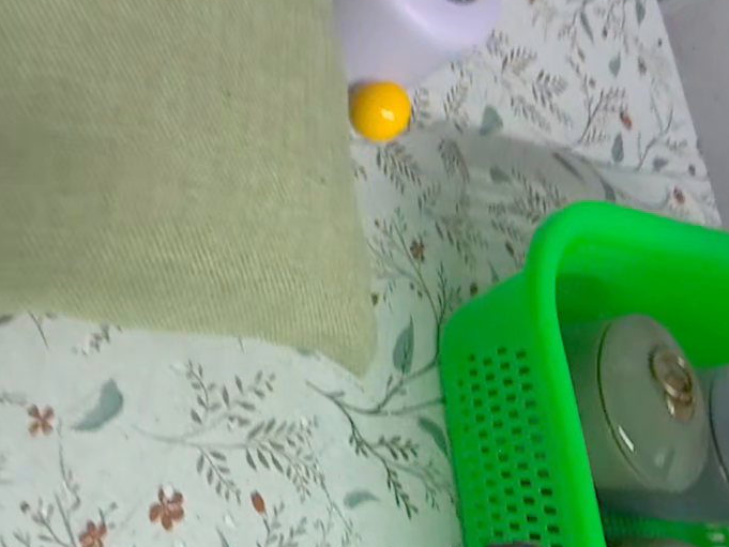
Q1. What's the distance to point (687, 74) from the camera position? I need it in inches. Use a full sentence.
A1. Relative to the camera, point (687, 74) sits at a depth of 32.4 in.

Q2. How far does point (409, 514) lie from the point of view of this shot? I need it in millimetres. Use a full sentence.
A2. Measured from the camera, point (409, 514) is 398 mm away.

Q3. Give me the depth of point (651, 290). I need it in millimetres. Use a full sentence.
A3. The camera sees point (651, 290) at a depth of 496 mm.

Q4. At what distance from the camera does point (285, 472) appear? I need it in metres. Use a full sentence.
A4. From where the picture was taken, point (285, 472) is about 0.354 m away.

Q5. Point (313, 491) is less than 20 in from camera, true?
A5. Yep.

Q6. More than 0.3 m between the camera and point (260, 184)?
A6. Nope.

